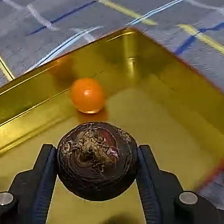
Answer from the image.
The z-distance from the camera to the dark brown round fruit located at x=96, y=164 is 10.1 cm.
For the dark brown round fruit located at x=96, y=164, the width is 3.6 cm.
